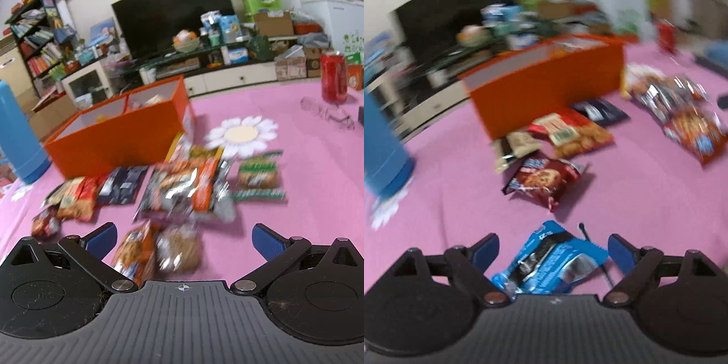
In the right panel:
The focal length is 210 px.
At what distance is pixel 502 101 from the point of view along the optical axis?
278mm

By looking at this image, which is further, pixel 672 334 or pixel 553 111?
pixel 553 111

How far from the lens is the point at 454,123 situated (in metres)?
0.446

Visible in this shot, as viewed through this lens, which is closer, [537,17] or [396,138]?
[396,138]

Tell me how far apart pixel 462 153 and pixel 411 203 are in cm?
12.6

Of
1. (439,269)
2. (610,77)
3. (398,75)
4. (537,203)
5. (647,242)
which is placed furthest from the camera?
(398,75)

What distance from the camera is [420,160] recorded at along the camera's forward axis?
15.08 inches

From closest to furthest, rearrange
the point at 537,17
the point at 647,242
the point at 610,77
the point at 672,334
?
the point at 672,334 → the point at 647,242 → the point at 610,77 → the point at 537,17

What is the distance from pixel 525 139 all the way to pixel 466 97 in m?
1.374

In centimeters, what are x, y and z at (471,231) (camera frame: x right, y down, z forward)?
(-8.8, 5.7, 23.0)

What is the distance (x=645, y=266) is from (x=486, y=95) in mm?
272

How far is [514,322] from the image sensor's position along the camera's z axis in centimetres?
4.8

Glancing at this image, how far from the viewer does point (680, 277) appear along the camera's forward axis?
0.064 meters

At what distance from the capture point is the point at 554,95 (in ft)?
1.005

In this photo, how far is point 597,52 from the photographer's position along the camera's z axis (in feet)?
0.926

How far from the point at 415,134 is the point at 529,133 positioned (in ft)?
4.838

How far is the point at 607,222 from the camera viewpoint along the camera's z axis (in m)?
0.195

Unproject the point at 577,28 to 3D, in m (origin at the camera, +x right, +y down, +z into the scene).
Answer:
(0.239, -1.281, 1.370)

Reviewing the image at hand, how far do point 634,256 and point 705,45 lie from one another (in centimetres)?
334.8

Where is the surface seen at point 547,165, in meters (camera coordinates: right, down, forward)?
(0.002, -0.019, 0.231)

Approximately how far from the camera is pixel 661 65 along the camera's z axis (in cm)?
43.6

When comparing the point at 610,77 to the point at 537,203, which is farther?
the point at 610,77

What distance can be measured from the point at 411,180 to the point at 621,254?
384 millimetres
